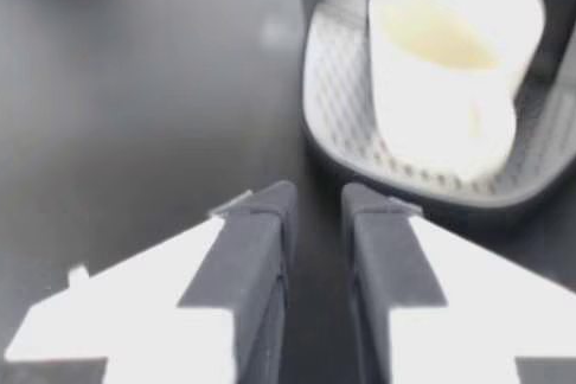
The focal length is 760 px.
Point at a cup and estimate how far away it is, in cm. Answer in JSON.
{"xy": [456, 16], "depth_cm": 39.2}
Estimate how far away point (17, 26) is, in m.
0.534
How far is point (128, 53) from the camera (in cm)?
51.7
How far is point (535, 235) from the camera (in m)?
0.430
